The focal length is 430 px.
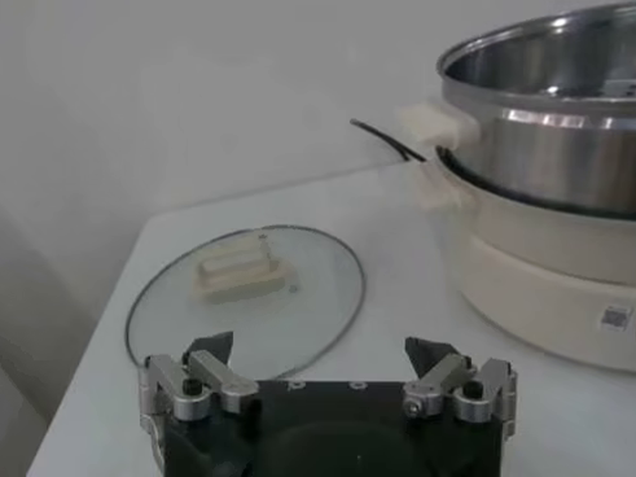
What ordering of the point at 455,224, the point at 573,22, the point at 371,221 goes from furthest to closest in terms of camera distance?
the point at 371,221 > the point at 573,22 > the point at 455,224

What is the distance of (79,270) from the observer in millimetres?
739

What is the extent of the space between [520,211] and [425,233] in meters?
0.22

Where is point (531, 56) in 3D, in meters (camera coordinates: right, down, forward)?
(0.215, -0.183, 0.437)

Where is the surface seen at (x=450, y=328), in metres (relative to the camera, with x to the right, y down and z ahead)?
(0.120, 0.082, 0.393)

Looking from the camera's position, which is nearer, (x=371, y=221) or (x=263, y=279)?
(x=263, y=279)

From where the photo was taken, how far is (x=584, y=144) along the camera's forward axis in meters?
0.26

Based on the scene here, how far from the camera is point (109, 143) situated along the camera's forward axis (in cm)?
63.0

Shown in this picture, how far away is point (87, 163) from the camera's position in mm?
642

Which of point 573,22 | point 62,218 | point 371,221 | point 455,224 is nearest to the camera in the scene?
point 455,224

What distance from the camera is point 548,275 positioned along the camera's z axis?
1.047 ft

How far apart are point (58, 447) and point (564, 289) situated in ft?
1.41

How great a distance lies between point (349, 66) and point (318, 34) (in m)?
0.06

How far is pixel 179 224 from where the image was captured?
2.149 ft

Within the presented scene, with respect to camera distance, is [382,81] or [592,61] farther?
[382,81]

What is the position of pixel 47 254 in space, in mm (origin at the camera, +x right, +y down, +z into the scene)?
(-472, 28, 716)

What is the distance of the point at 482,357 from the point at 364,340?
0.332 ft

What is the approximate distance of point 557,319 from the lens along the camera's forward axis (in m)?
0.33

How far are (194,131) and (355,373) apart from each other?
0.44 m

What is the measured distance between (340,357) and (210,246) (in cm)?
27.3

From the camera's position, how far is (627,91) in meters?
0.44

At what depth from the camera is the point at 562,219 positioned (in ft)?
0.94

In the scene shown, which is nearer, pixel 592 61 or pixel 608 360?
pixel 608 360
